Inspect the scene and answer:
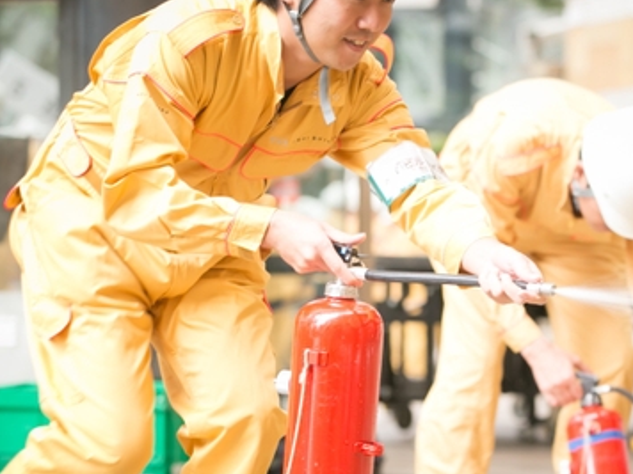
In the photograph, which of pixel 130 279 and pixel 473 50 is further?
pixel 473 50

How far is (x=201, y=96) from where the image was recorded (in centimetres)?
684

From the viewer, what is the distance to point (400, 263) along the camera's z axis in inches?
680

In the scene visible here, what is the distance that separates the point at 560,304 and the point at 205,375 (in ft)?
12.1

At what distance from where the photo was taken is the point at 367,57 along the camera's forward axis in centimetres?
759

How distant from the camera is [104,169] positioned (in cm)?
707

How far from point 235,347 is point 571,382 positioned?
97.4 inches

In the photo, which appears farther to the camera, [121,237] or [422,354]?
[422,354]

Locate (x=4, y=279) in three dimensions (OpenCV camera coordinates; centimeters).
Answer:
(-130, 18, 1443)

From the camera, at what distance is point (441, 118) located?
3866 centimetres

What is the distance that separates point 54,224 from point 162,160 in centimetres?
62

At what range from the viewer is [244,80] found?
22.7ft

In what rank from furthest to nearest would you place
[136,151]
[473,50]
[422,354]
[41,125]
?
[473,50] → [422,354] → [41,125] → [136,151]

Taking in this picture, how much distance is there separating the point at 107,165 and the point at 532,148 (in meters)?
2.70

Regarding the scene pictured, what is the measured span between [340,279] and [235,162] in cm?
68

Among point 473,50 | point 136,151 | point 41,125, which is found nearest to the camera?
point 136,151

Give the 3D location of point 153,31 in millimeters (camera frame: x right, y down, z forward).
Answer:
(-318, -403, 6763)

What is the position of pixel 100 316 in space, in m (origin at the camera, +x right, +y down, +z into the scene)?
(-0.43, 0.16, 6.96)

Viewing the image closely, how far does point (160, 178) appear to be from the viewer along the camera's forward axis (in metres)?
6.47

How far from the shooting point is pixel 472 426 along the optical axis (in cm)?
1033

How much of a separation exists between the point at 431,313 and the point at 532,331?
27.3ft

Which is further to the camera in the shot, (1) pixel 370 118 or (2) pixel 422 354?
(2) pixel 422 354

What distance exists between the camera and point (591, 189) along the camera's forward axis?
926cm
